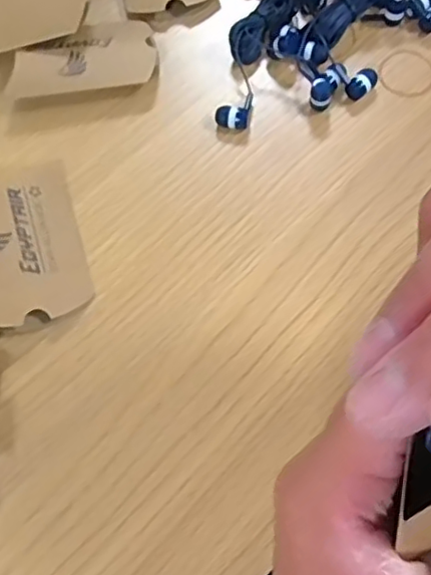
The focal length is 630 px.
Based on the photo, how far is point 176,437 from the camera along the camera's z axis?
292mm

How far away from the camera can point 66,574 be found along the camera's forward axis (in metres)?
0.27

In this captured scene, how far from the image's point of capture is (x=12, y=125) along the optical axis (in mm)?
362

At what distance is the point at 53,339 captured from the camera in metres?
0.31

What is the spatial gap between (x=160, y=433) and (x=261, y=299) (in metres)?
0.08

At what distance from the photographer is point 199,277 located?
317 mm

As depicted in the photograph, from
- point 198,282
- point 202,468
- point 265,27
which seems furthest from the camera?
point 265,27

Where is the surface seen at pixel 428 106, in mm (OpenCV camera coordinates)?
(120, -102, 346)

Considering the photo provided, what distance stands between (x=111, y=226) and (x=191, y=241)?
1.73 inches

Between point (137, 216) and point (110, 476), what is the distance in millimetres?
131

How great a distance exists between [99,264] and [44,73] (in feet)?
0.38

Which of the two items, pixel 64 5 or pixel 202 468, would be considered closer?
pixel 202 468

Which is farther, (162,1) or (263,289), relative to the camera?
(162,1)

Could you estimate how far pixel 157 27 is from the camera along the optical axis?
0.38 m

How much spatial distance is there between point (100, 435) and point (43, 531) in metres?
0.05

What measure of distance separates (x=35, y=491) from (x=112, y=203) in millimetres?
147

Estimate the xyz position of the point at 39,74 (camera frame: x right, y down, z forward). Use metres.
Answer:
(-0.098, -0.119, 0.351)

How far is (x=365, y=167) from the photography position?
1.100 ft

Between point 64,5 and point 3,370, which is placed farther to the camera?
point 64,5

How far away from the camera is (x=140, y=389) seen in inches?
11.81

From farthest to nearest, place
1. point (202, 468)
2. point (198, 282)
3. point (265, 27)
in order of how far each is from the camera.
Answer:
1. point (265, 27)
2. point (198, 282)
3. point (202, 468)

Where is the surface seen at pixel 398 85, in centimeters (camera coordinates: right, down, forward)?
(10.5, -11.5, 35.1)

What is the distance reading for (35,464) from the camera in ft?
0.96
